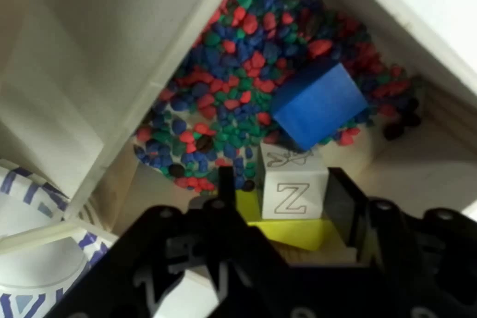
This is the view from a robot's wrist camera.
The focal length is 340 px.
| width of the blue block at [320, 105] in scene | 4 centimeters |
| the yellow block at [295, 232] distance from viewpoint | 17 centimeters |
